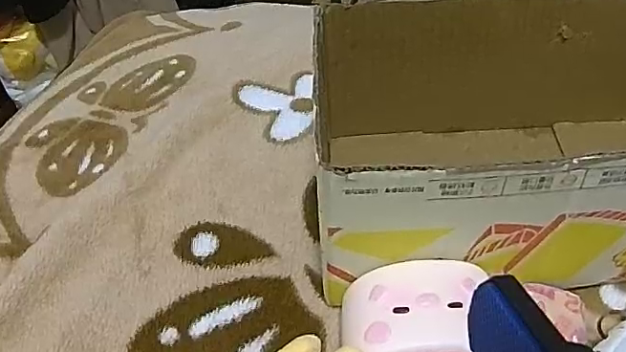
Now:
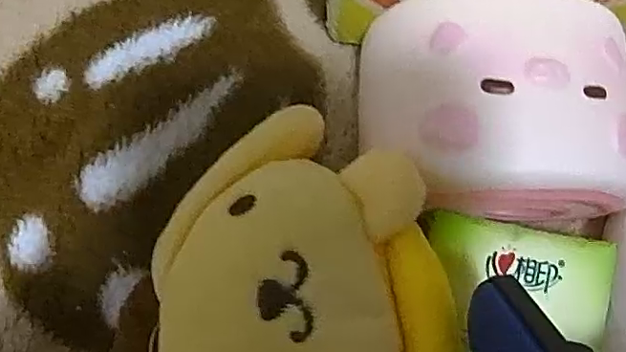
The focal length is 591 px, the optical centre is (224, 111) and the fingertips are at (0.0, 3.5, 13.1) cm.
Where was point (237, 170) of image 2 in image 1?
out of view
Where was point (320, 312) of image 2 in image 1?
out of view
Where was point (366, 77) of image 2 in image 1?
[344, 321]
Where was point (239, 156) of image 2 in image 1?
out of view
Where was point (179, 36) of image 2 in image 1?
[242, 308]
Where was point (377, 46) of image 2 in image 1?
[348, 304]
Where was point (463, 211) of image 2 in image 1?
out of view
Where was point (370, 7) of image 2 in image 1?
[343, 283]
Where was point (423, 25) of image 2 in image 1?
[367, 288]
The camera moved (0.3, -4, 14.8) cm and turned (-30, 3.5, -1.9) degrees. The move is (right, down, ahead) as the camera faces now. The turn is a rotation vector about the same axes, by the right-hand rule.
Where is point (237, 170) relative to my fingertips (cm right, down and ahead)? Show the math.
In image 1: out of view, so can't triangulate
Depth ≈ 13.6 cm
Right of the camera = (x - centre x) * depth / focal length = (237 - 224) * 13.6 / 591 = 0.3 cm
Down from the camera = (y - centre y) * depth / focal length = (170 - 111) * 13.6 / 591 = 1.4 cm
Offset = (right, down, depth) - fingertips = (0.3, 1.4, 13.6) - (0.0, 3.5, 13.1) = (0.3, -2.1, 0.5) cm
Between the fingers? no
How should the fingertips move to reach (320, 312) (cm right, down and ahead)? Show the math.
In image 1: out of view, so can't triangulate
Depth ≈ 10.5 cm
Right of the camera ≈ 1.8 cm
Down from the camera ≈ 3.8 cm
Offset = (right, down, depth) - fingertips = (1.8, 3.8, 10.5) - (0.0, 3.5, 13.1) = (1.8, 0.3, -2.6) cm
Between the fingers? maybe
